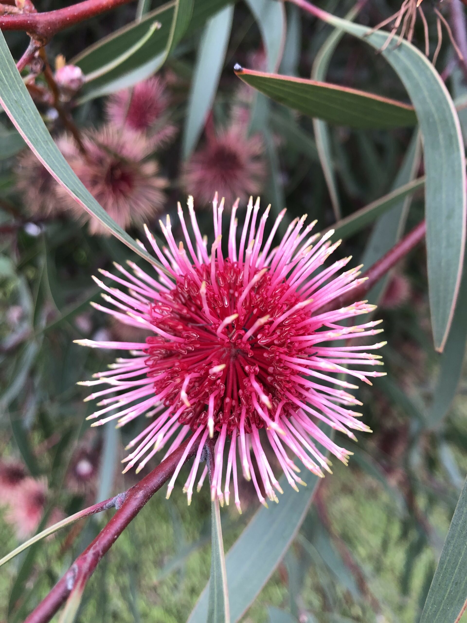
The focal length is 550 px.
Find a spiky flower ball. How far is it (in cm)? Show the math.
Position in the image: (237, 350)
Opposite edges: (189, 499), (284, 210)
Size in the image = √((284 − 189)² + (499 − 210)²) = 304 px
True size ≈ 5.9 cm
Depth = focal length × true size / size in the image = 550 × 5.9 / 304 = 10.7 cm
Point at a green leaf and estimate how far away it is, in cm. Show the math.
Position in the image: (322, 124)
Opposite edges: (337, 218), (352, 9)
Size in the image = √((352 − 337)² + (218 − 9)²) = 210 px
True size ≈ 5.7 cm
Depth = focal length × true size / size in the image = 550 × 5.7 / 210 = 14.9 cm
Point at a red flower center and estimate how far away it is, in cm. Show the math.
Position in the image: (225, 346)
Opposite edges: (195, 429), (242, 268)
Size in the image = √((242 − 195)² + (429 − 268)²) = 168 px
True size ≈ 3.2 cm
Depth = focal length × true size / size in the image = 550 × 3.2 / 168 = 10.5 cm
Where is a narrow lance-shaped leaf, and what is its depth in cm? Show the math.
Position in the image: (330, 101)
Opposite edges: (236, 73), (415, 122)
Size in the image = √((415 − 236)² + (122 − 73)²) = 186 px
True size ≈ 4.4 cm
Depth = focal length × true size / size in the image = 550 × 4.4 / 186 = 13.0 cm
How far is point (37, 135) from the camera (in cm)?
10.0
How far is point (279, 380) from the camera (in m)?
0.10
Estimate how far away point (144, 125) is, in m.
0.18
